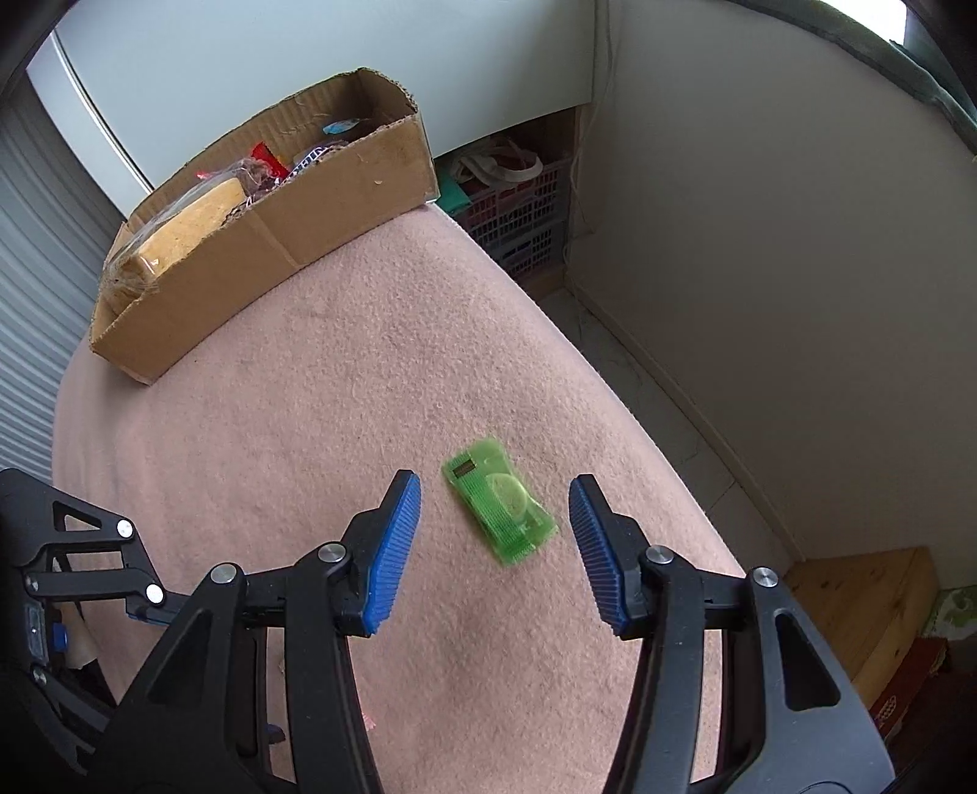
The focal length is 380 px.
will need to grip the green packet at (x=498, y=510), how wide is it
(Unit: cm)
2.2 centimeters or so.
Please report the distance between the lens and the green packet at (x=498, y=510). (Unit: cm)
I'd estimate 13.8 centimeters.
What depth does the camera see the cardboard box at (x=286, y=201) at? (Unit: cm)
15.7 centimeters, roughly.
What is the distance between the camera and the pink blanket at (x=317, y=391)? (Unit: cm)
17.0 centimeters.
